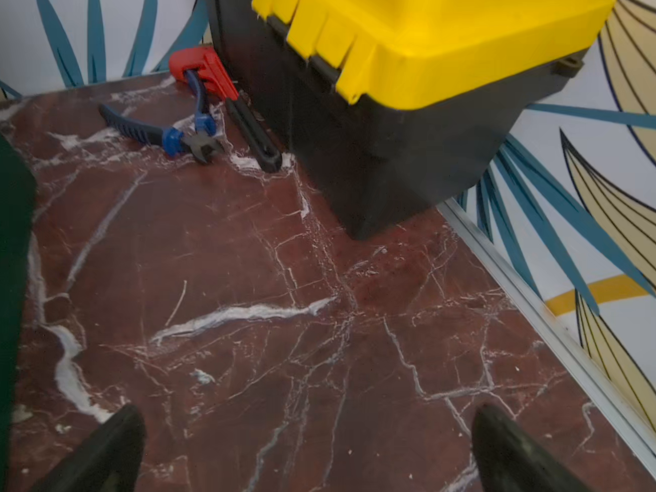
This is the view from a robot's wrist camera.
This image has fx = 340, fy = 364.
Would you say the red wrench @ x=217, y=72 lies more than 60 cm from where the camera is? No
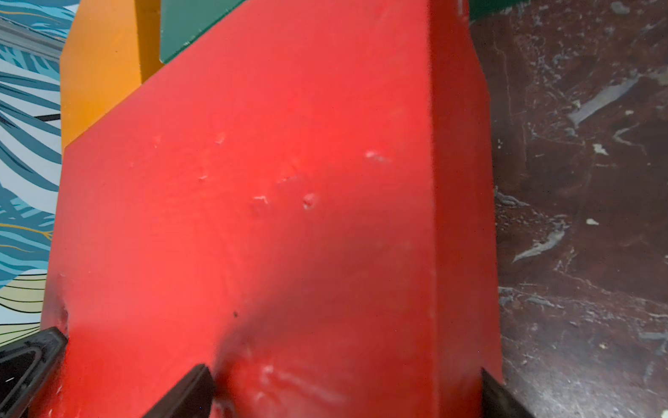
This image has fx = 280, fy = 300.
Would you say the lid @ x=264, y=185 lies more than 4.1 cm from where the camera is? Yes
